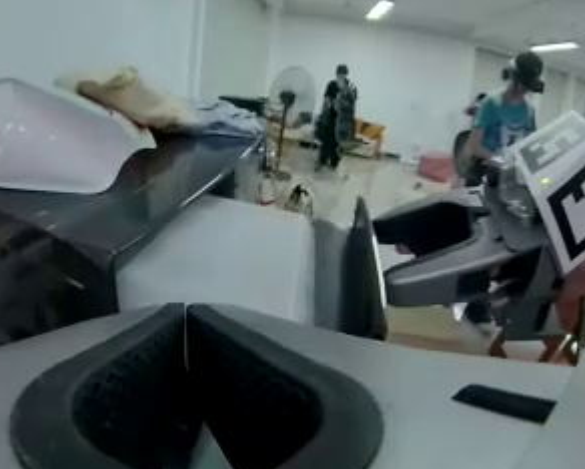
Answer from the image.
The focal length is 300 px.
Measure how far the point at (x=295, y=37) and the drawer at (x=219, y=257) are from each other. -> Approx. 229.6 in.
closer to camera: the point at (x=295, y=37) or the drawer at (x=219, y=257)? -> The drawer at (x=219, y=257).
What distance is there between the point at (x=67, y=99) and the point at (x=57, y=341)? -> Approx. 7.4 in.
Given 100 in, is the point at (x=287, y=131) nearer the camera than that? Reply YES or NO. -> NO.
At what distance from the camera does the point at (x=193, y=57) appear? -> Approx. 71.7 in.
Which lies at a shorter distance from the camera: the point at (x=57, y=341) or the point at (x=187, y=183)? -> The point at (x=57, y=341).
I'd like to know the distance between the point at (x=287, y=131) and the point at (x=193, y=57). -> Approx. 102.3 in.
